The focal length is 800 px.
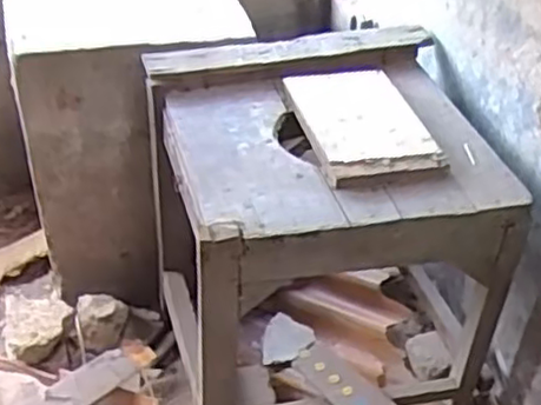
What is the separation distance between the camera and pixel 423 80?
3.868 ft

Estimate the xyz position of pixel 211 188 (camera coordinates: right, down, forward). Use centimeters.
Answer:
(-7.1, -1.6, 98.5)

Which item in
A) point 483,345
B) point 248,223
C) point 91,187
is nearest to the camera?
point 248,223

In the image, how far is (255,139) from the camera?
1.06 meters

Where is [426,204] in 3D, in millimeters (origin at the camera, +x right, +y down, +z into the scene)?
(189, 2, 956)

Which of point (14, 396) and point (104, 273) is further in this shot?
point (104, 273)

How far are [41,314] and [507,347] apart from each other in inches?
28.56

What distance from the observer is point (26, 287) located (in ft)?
4.64

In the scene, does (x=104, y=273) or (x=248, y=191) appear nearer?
(x=248, y=191)

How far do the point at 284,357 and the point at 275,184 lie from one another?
423 mm

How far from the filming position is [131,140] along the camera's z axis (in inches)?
47.37

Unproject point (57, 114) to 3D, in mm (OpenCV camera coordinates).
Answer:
(-310, -128, 1195)

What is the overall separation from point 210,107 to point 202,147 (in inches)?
3.75

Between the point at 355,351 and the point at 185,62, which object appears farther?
the point at 355,351

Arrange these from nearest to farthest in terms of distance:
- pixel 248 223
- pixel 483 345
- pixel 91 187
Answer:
pixel 248 223, pixel 483 345, pixel 91 187

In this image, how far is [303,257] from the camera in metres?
0.92

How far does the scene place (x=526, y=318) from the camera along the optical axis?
3.679 ft

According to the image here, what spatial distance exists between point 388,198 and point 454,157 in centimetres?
15.1

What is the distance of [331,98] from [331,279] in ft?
1.25

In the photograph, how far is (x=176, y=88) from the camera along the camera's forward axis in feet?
3.79

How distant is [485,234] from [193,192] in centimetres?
36.0

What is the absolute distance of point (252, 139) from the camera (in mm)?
1061

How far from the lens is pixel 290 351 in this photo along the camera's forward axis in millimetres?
1299
